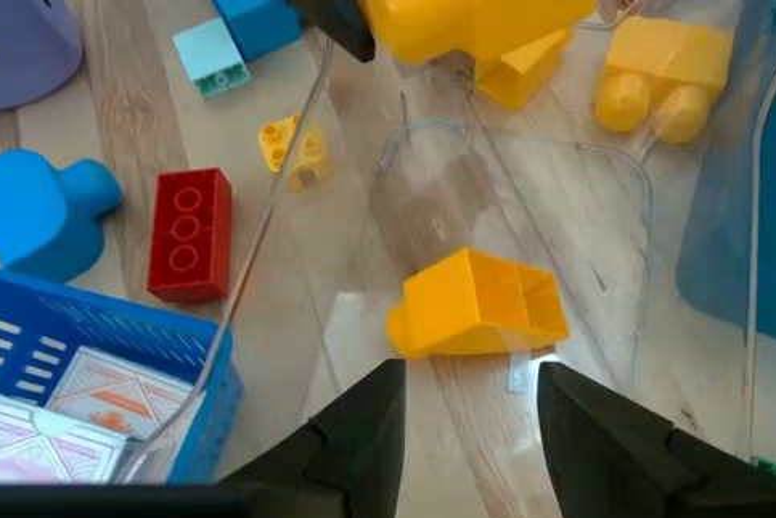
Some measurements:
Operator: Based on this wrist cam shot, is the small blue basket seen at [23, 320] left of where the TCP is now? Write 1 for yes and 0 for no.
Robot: 1
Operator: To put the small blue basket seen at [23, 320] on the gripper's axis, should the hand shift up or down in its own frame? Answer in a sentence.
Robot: In the gripper's frame, the vertical direction toward the small blue basket seen at [23, 320] is down.
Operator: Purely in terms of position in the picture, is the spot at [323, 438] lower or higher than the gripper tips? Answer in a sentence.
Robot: In the picture, the spot at [323, 438] appears lower than the gripper tips.
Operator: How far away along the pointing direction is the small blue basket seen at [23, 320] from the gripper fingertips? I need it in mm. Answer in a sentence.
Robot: Along where the gripper points, the separation between its tips and the small blue basket seen at [23, 320] is 110 mm.
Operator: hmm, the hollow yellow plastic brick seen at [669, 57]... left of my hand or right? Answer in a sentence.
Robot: Horizontally, the hollow yellow plastic brick seen at [669, 57] is offset from the gripper to the right.
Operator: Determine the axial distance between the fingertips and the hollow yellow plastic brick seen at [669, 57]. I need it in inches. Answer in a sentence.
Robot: The axial distance from the jaws to the hollow yellow plastic brick seen at [669, 57] is 7.9 in.
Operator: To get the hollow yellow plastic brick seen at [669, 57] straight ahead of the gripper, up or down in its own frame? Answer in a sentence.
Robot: In the gripper's frame, pointing straight at the hollow yellow plastic brick seen at [669, 57] requires the gripper to move up.
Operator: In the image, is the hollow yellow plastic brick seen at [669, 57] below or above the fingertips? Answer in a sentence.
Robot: In the image, the hollow yellow plastic brick seen at [669, 57] is above the fingertips.
